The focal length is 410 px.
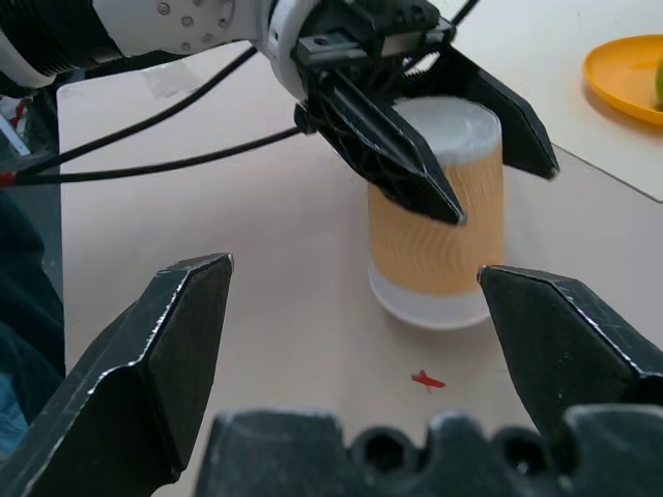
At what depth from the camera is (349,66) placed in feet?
0.508

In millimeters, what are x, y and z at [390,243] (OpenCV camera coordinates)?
(30, -2, 195)

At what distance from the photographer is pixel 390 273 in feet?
0.681

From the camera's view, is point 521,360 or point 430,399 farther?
point 430,399

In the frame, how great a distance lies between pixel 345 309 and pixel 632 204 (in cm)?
22.5

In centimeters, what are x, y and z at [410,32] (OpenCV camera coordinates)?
(3.3, -8.4, 16.0)

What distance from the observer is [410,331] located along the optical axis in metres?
0.235

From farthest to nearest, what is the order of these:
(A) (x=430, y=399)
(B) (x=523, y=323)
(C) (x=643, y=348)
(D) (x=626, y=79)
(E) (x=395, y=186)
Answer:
1. (D) (x=626, y=79)
2. (A) (x=430, y=399)
3. (E) (x=395, y=186)
4. (B) (x=523, y=323)
5. (C) (x=643, y=348)

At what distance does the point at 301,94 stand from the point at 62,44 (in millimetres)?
119

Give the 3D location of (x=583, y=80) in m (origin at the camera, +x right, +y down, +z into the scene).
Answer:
(0.273, -0.177, 0.431)

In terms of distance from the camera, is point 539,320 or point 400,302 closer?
point 539,320

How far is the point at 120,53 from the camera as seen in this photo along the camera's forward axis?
20.8 cm

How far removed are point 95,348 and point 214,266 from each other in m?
0.032

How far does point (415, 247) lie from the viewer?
18.6 centimetres

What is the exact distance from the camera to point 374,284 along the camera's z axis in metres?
0.225

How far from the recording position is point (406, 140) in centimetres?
13.4

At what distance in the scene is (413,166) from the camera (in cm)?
13.3

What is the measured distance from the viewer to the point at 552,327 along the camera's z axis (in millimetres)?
74

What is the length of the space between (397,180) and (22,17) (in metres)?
0.187

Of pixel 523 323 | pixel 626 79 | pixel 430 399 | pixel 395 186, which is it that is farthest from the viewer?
pixel 626 79

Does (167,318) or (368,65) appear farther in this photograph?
(368,65)

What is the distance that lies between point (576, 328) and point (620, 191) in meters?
0.303

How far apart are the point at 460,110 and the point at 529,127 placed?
0.094 ft
